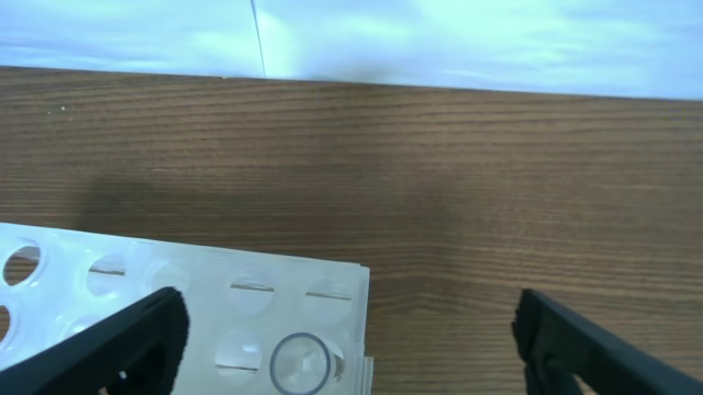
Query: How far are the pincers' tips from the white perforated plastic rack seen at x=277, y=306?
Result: Approx. 0.056 m.
